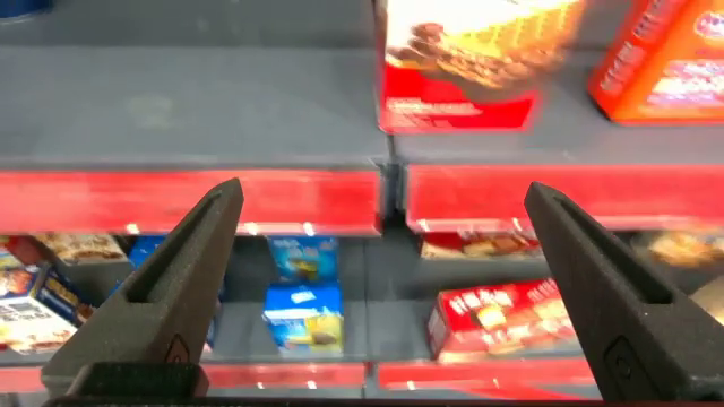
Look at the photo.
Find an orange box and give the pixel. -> (668, 57)
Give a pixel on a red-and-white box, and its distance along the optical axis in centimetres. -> (475, 57), 20.6cm
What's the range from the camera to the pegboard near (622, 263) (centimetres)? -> Pegboard not found
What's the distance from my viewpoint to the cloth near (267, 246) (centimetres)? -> Cloth not found
